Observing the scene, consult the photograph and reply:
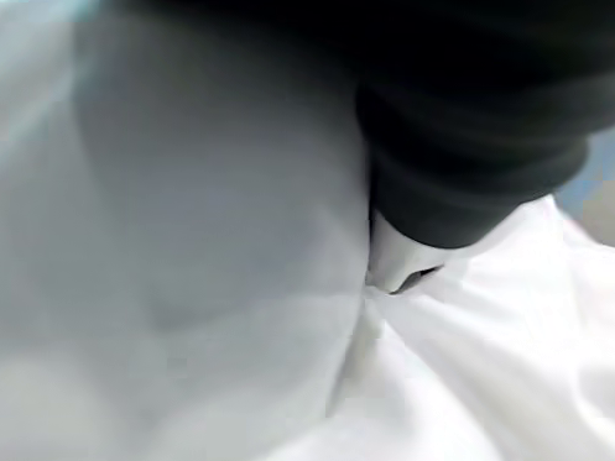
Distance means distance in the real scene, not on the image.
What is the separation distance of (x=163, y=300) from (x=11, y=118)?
6.4 cm

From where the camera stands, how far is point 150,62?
100 mm

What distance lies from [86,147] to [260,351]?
0.238 ft

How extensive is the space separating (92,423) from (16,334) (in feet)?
0.101

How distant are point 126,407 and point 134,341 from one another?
1.8 centimetres

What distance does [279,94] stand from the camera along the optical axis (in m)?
0.102

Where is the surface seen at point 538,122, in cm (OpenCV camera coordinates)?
(4.4, -2.0, 7.4)

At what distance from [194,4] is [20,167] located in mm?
62

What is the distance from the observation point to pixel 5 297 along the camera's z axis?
0.305 ft

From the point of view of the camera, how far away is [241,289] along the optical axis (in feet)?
0.330

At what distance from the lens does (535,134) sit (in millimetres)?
77

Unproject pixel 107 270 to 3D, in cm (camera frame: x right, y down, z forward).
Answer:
(-5.3, 1.0, 9.6)

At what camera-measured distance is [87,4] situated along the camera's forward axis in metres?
0.101

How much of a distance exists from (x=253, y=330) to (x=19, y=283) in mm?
61

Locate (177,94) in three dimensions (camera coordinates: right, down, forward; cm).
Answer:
(-3.5, -3.6, 10.1)

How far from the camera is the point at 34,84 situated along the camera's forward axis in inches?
3.95

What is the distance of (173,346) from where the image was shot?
99 mm

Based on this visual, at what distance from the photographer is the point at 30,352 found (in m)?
0.092
